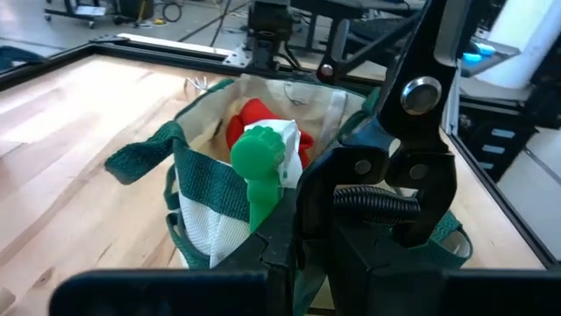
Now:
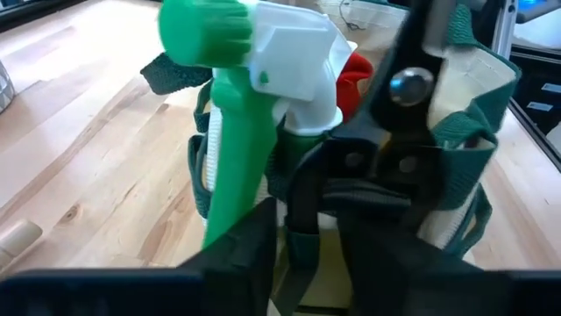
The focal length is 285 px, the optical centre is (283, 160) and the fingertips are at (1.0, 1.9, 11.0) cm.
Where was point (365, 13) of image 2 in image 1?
[305, 92]
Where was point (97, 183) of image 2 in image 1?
[73, 245]
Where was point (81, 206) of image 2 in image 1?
[56, 269]
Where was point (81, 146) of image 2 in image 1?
[58, 208]
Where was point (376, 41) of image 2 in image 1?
[316, 114]
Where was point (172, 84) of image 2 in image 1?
[137, 174]
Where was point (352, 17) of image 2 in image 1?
[295, 95]
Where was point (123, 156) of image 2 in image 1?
[100, 217]
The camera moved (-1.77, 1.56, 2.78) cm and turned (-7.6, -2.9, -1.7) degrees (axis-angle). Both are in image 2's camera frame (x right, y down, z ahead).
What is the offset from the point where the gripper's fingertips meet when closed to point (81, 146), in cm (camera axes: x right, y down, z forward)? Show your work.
Same point in image 1: (58, 208)
Lens distortion: small
Corrected for the turn = (58, 208) rotated by (7.6, 2.9, 1.7) degrees = (82, 163)
Shift in y = 163 − 146 = 17 px
Pixels from centre = 163 − 160 = 3 px
Depth = (focal length × move down − pixels from centre × move ahead) ÷ shift = (285 × 1.56 − 3 × 2.78) ÷ 17 = (444.6 − 8.34) ÷ 17 = 436.26 ÷ 17 = 25.7 cm
Right of the camera ≈ -18.5 cm
Down from the camera ≈ -1.3 cm
Offset = (right, down, depth) − fingertips = (-18.5, -1.3, 25.7) − (1.0, 1.9, 11.0) = (-19.5, -3.2, 14.7) cm
Would the fingertips close on that exact spot? no
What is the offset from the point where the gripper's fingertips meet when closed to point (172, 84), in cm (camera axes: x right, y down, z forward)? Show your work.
Same point in image 1: (137, 174)
Lens distortion: small
Corrected for the turn = (137, 174) rotated by (7.6, 2.9, 1.7) degrees = (155, 132)
Shift in y = 132 − 84 = 48 px
Pixels from centre = 132 − 160 = -28 px
Depth = (focal length × move down − pixels from centre × move ahead) ÷ shift = (285 × 1.56 − (-28) × 2.78) ÷ 48 = (444.6 − (-77.84)) ÷ 48 = 522.44 ÷ 48 = 10.9 cm
Right of the camera = (x − centre x) × depth ÷ focal length = (172 − 283) × 10.9 ÷ 285 = -4.2 cm
Down from the camera = (y − centre y) × depth ÷ focal length = (84 − 160) × 10.9 ÷ 285 = -2.9 cm
Offset = (right, down, depth) − fingertips = (-4.2, -2.9, 10.9) − (1.0, 1.9, 11.0) = (-5.2, -4.8, -0.1) cm
Would the fingertips close on that exact spot? no
